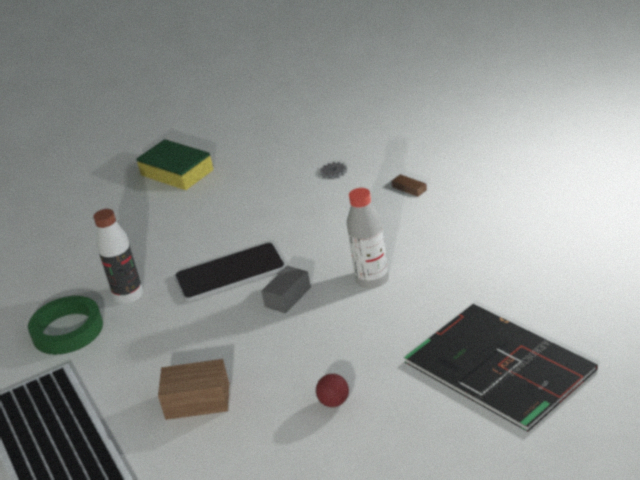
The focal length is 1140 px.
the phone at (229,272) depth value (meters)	1.71
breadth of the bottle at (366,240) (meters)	0.05
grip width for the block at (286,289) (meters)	0.05
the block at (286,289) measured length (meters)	0.07
